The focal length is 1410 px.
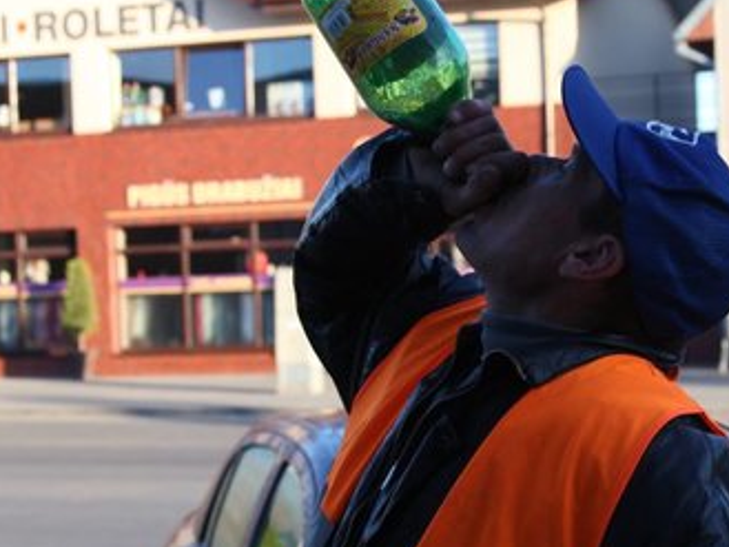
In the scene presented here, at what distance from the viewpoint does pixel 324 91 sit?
78.9ft

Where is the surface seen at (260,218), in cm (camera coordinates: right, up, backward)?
(-178, 95, -2457)

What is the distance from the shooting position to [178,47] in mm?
25257

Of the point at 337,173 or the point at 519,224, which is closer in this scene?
the point at 519,224

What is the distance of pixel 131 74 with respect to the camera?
25626mm

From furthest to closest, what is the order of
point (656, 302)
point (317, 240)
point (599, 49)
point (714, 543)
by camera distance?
point (599, 49), point (317, 240), point (656, 302), point (714, 543)

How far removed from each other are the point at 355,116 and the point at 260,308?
381 centimetres

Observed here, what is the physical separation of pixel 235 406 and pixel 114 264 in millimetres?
7597

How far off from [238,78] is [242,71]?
16 centimetres

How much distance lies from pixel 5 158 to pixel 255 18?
526cm

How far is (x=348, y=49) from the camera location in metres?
2.08

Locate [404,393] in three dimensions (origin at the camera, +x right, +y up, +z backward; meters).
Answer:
(0.06, -0.18, -2.07)

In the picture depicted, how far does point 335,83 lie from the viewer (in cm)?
2385

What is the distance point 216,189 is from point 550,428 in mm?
23355

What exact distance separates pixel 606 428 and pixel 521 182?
0.44 m

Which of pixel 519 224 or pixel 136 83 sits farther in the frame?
pixel 136 83

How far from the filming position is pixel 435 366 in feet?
6.85

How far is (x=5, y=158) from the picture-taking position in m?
26.0

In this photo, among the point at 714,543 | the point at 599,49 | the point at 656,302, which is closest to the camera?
the point at 714,543

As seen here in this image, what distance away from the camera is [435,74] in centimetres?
205

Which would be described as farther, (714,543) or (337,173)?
(337,173)

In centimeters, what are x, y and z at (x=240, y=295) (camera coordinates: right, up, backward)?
(-216, -39, -2494)

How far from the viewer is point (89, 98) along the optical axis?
25.4 meters
